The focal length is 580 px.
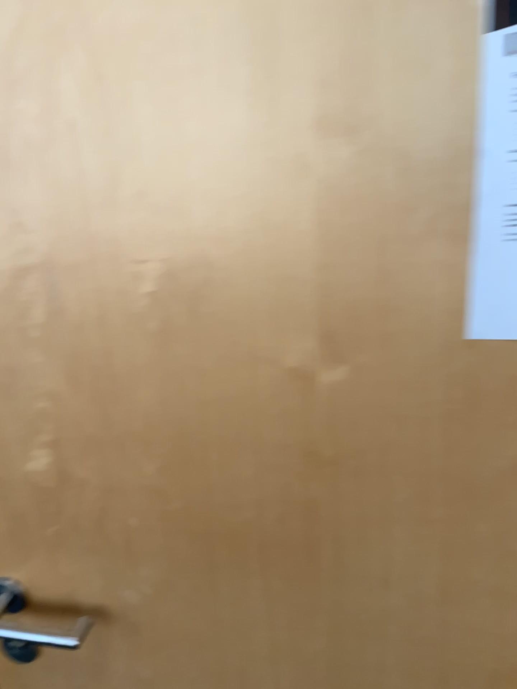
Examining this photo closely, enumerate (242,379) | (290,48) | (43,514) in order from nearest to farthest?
(290,48) < (242,379) < (43,514)

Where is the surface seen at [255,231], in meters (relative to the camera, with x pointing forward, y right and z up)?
(0.56, 0.00, 0.10)

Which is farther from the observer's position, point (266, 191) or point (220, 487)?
point (220, 487)

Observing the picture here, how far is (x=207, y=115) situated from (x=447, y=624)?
605mm

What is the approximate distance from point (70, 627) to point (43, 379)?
1.14 feet

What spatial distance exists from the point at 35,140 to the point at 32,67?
65 mm

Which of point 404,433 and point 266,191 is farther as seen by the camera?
point 404,433

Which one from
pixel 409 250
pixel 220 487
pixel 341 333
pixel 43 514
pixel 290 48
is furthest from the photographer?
pixel 43 514

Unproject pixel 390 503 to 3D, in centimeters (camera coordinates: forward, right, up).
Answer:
(62, 14, -18)

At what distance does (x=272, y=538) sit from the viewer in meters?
0.67

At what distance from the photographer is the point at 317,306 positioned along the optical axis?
0.57 metres

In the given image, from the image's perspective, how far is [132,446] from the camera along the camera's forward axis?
2.17 feet

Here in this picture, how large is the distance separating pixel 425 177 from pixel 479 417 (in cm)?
24

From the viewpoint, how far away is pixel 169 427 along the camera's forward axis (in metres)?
0.64

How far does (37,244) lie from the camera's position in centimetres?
60

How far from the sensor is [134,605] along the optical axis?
2.42 ft

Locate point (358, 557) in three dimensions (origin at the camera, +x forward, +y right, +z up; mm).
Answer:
(654, 114, -248)

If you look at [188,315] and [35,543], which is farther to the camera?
[35,543]

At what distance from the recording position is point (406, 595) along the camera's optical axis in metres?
0.66

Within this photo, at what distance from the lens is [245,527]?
67 cm

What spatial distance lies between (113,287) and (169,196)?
4.6 inches

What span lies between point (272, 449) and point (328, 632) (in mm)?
251

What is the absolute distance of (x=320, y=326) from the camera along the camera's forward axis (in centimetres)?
57
